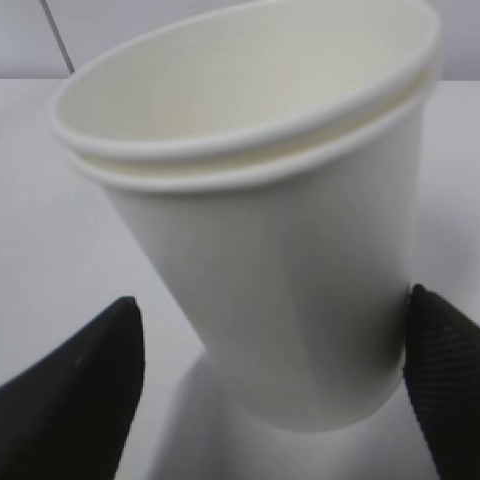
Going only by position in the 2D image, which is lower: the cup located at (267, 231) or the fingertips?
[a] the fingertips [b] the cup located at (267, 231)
[a] the fingertips
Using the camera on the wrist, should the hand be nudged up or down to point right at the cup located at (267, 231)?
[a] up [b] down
[a] up
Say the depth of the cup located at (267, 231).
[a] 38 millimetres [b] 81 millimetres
[b] 81 millimetres
